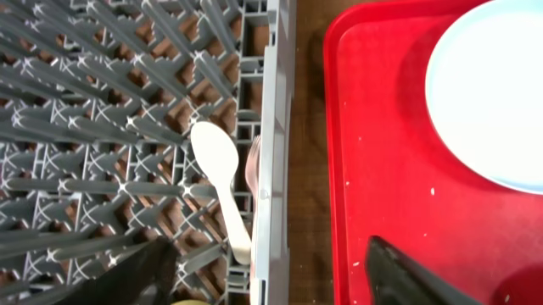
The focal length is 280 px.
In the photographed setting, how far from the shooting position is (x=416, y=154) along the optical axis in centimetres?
26.4

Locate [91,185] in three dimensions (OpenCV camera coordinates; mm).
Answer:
(-155, 27, 234)

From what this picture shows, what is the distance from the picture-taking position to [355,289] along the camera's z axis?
0.833ft

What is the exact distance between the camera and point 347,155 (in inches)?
10.77

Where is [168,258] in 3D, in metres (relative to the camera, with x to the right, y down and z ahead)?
(-0.034, 0.034, 0.089)

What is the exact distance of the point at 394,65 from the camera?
0.281m

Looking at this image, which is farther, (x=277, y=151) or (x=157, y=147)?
(x=157, y=147)

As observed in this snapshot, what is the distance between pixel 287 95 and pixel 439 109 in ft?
0.492

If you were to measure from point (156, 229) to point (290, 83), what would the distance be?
0.197 m

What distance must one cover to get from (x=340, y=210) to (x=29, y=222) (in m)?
0.335

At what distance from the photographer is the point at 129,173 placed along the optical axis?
0.286 metres

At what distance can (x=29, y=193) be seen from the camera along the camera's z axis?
306 millimetres

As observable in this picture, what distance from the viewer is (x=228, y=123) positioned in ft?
0.977

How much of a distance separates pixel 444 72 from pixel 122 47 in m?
0.358

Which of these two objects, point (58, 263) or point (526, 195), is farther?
point (58, 263)

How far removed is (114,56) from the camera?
33.1 centimetres

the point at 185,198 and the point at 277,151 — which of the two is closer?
the point at 277,151
